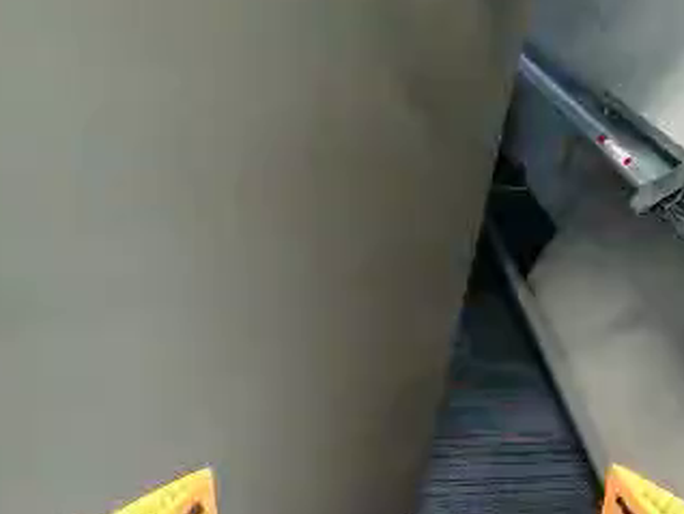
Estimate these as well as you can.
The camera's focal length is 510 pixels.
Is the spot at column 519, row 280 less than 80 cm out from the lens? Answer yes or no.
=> No.
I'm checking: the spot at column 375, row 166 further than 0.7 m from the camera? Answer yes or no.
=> No.
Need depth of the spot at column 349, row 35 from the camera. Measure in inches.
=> Approximately 17.7 in.
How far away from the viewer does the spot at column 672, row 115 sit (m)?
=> Approximately 0.946 m.
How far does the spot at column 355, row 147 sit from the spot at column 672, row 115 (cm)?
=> Approximately 75.8 cm.
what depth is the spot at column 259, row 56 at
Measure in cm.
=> Approximately 41.3 cm.
